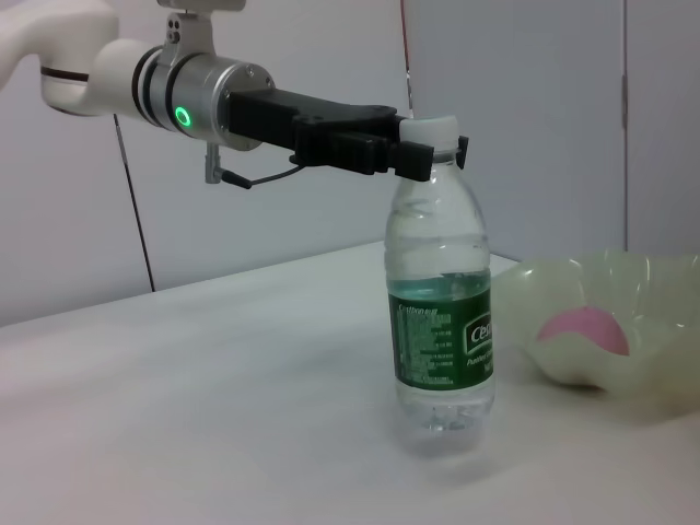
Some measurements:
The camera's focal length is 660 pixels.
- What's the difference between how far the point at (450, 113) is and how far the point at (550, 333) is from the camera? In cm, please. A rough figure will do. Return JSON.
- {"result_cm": 38}
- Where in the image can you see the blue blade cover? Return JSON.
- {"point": null}
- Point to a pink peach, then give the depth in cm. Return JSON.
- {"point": [585, 331], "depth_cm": 47}
